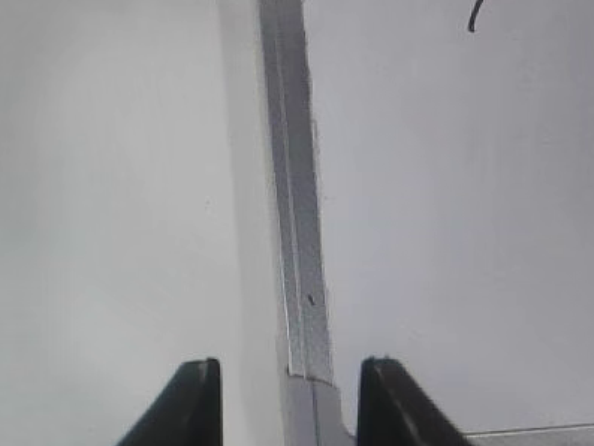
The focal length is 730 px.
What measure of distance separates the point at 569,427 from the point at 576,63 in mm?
154

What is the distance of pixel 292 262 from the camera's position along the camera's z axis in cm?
31.1

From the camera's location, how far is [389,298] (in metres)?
0.32

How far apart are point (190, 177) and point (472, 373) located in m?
0.15

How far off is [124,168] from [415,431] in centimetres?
24.4

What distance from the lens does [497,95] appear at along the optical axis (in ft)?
1.04

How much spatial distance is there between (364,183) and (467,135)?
1.92 inches

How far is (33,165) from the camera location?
313mm

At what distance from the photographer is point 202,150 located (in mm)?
316

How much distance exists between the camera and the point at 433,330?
0.32 m

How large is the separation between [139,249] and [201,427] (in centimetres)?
22.7

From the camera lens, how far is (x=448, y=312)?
0.32 metres

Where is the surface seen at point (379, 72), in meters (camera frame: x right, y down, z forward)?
(0.035, -0.064, 0.316)

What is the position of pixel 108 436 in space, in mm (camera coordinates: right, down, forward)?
(-80, 91, 313)

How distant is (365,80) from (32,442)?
0.687 feet

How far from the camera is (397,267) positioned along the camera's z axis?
315 millimetres

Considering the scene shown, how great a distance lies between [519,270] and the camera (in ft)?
1.04

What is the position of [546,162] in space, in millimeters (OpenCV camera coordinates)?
(106, -26, 318)
